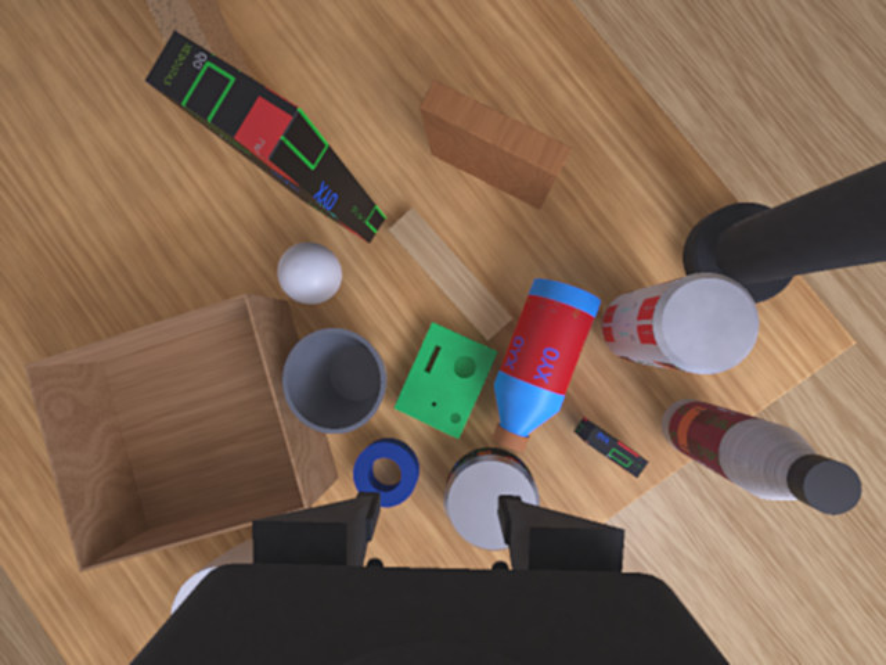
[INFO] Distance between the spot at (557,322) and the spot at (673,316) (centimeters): 8.8
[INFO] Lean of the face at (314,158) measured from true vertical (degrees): 0
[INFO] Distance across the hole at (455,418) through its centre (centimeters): 1.0
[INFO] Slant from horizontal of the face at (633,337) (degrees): 90
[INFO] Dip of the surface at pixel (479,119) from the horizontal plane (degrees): 0
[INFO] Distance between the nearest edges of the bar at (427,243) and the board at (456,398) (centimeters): 0.5
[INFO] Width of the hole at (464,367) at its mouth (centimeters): 2.1
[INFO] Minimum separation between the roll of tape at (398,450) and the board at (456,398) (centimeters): 2.9
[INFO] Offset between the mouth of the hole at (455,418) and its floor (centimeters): 0.5
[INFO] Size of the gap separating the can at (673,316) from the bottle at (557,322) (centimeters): 1.4
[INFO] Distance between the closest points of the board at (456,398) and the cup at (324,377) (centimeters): 1.6
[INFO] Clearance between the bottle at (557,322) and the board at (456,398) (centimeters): 0.9
